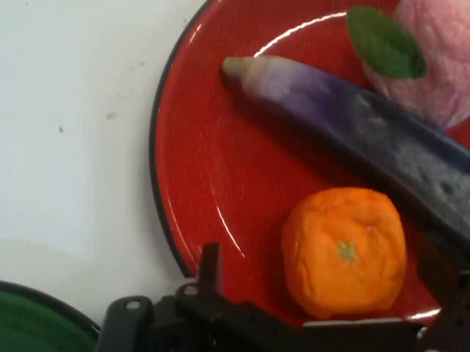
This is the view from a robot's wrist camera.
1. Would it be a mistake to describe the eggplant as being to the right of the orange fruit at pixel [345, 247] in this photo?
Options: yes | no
no
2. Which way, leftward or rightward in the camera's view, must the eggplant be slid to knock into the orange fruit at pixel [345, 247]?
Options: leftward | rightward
leftward
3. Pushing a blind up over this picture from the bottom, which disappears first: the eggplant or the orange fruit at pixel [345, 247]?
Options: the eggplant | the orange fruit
the orange fruit
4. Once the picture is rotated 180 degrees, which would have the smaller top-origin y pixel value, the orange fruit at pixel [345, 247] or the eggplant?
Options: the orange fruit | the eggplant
the orange fruit
